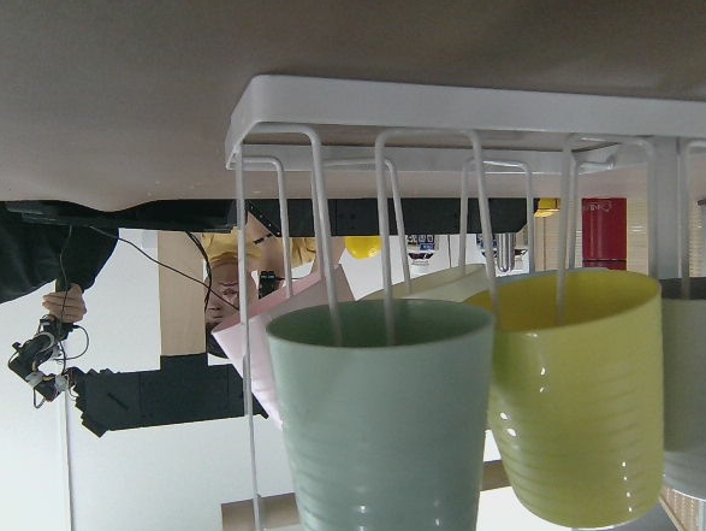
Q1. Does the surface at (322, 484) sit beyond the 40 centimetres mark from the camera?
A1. no

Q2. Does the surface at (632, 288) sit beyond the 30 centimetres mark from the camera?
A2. no

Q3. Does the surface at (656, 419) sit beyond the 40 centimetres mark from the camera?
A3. no

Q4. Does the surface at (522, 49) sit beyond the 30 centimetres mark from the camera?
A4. no

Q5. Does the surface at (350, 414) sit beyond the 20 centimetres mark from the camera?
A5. no

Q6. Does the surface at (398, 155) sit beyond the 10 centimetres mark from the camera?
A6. yes

